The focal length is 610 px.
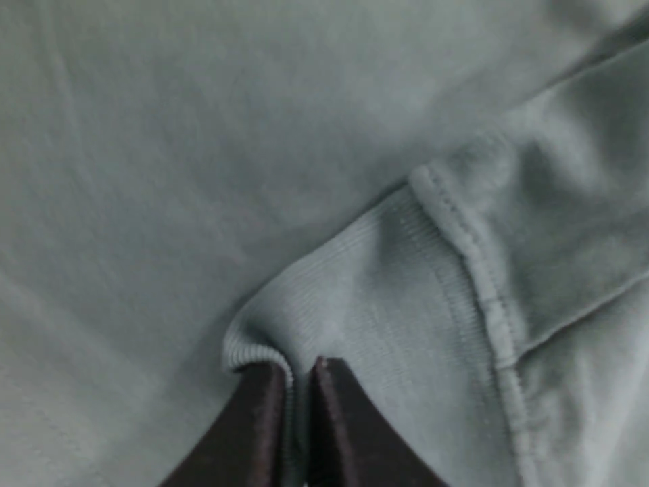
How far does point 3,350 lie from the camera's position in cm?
12.3

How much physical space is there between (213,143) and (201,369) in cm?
4.6

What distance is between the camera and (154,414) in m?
0.13

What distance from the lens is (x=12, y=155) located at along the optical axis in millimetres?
112

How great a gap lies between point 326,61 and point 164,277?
5.0cm

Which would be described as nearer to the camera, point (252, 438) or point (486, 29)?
point (252, 438)

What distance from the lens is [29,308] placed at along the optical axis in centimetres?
12.1

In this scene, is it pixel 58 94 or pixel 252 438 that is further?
pixel 58 94

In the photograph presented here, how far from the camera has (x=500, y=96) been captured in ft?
0.38

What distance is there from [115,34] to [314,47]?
0.04 meters

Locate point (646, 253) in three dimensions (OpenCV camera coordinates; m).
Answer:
(0.061, 0.002, 0.121)

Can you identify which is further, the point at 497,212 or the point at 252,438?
the point at 497,212

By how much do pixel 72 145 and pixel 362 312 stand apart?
6.4cm

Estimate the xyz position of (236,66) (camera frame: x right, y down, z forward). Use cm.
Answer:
(-1.5, -3.1, 10.6)

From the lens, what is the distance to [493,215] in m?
0.12

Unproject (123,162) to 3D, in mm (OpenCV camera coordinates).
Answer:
(-38, -15, 114)

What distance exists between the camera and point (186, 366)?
0.12 metres

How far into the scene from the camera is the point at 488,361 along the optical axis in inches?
4.83

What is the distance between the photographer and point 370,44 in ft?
0.35

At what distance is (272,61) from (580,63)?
56 millimetres

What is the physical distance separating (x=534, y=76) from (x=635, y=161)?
0.97 inches
